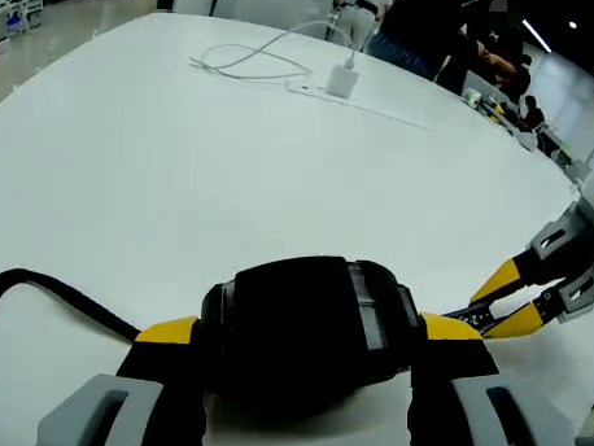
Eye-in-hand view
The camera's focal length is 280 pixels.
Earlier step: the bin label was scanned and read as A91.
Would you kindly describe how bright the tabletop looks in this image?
The tabletop looks very bright, with a washed-out white surface.
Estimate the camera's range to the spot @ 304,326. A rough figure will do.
The spot @ 304,326 sits about 7 cm away.
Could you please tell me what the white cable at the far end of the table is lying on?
The white cable is lying on the white tabletop.
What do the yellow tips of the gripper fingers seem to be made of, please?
They seem to be made of plastic or rubber.
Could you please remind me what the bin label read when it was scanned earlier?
The bin label read A91.
